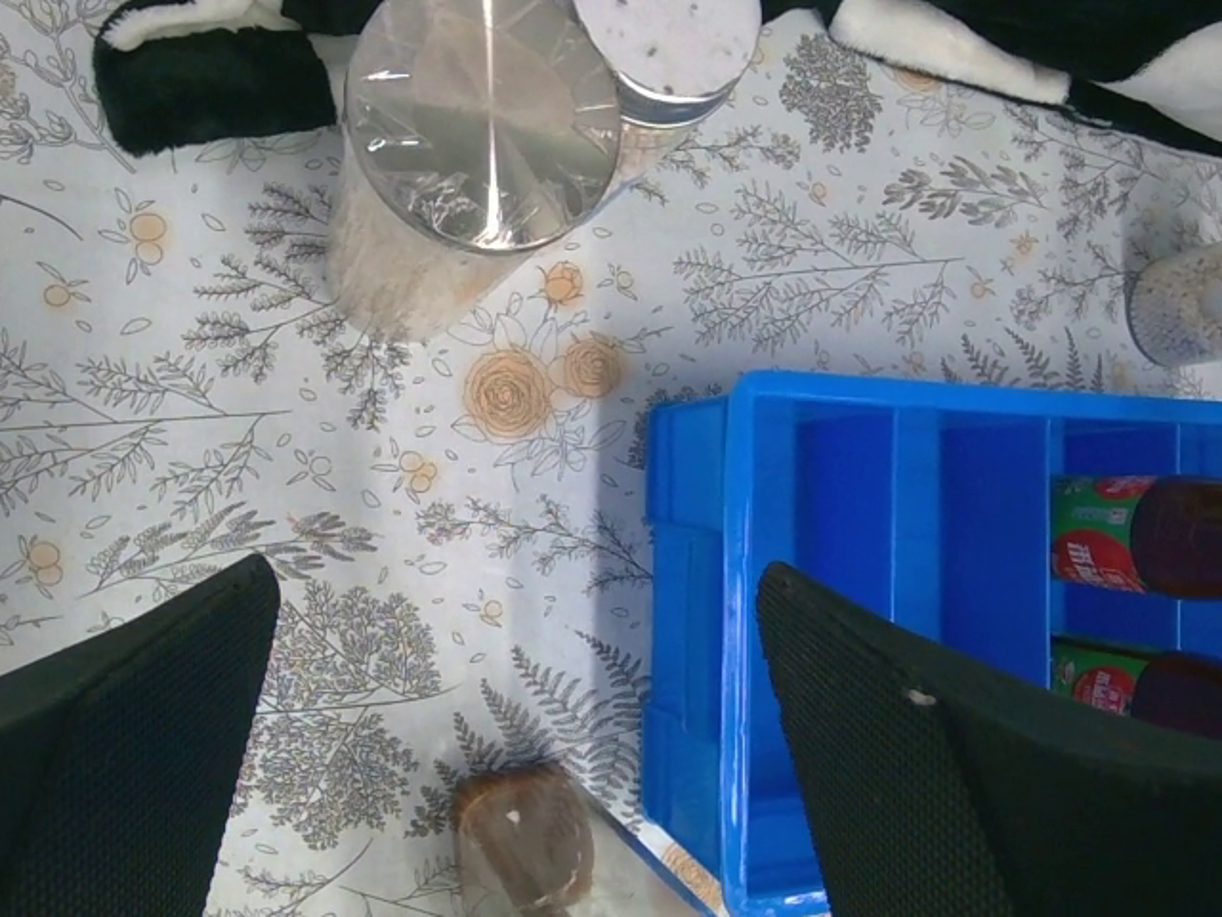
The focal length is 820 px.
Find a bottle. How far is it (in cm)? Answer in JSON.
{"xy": [1182, 535], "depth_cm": 32.5}
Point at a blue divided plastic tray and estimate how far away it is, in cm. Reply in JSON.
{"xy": [867, 478], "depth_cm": 35.1}
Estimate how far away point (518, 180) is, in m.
0.199
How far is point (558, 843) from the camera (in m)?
0.321
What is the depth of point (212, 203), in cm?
32.4
